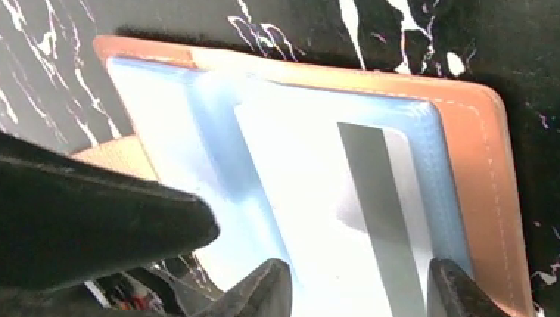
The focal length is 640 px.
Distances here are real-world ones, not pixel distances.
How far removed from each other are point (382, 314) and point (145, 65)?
0.10 meters

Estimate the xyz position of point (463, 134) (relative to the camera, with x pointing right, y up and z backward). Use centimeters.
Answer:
(3.5, 0.5, -12.0)

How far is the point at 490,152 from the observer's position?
11.8 centimetres

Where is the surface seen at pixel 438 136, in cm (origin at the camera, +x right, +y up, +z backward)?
(3.1, 0.4, -12.4)

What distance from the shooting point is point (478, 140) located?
11.9 cm

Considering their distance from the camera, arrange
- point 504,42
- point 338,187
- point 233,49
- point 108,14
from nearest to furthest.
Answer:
1. point 504,42
2. point 338,187
3. point 233,49
4. point 108,14

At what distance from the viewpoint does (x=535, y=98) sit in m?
0.11

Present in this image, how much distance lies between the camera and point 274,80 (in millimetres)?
160

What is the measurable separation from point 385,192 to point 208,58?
68mm

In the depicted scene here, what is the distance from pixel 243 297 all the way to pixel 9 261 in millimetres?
94

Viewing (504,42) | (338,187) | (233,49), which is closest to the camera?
(504,42)

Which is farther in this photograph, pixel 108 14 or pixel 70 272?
pixel 108 14

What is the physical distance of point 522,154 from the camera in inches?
4.66

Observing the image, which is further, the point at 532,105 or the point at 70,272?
the point at 70,272

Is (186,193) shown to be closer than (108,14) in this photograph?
Yes

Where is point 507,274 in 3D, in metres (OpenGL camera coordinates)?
(0.049, -0.025, -0.131)

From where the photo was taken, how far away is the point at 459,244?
0.443 ft

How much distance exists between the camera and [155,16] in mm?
200

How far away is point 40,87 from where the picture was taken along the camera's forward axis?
12.75 inches

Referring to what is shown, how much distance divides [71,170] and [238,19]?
5.7 centimetres

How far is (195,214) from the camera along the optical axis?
18.0 cm

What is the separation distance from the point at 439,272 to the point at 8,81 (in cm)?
29.1

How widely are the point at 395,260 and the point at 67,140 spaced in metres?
0.23
